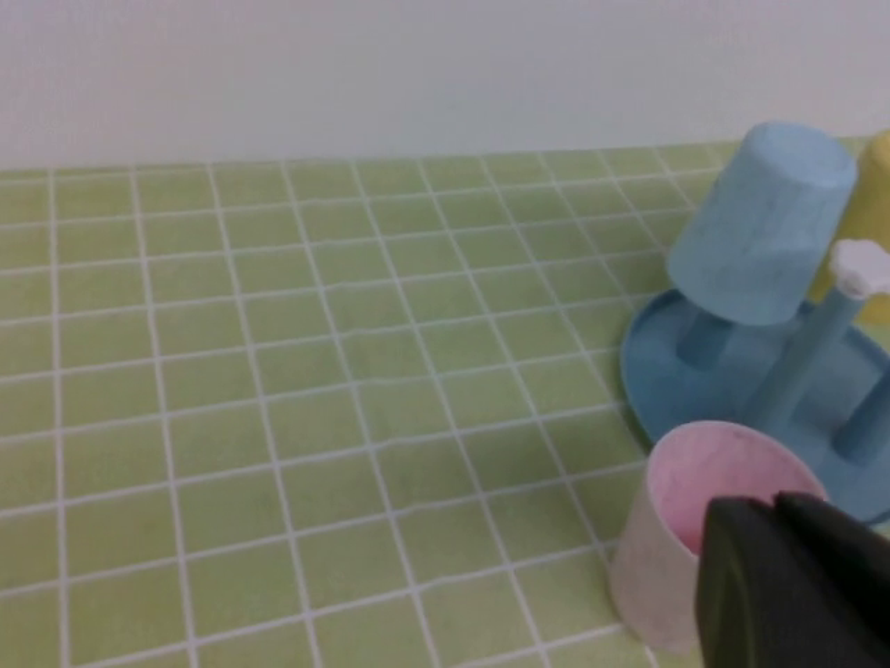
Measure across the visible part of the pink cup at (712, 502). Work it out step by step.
Actual size ≈ 10.4 cm
Edges: (617, 610), (769, 439)
Size in the image = √((769 − 617)² + (610 − 439)²) = 229 px
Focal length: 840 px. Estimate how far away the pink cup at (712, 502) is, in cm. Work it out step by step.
Distance = focal length × actual size ÷ size in the image = 840 × 10.4 ÷ 229 = 38.1 cm
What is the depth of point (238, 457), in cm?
44.4
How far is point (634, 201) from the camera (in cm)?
68.7
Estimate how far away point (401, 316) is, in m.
0.536
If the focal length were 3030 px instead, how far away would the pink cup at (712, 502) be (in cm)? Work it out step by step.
Distance = focal length × actual size ÷ size in the image = 3030 × 10.4 ÷ 229 = 137.6 cm
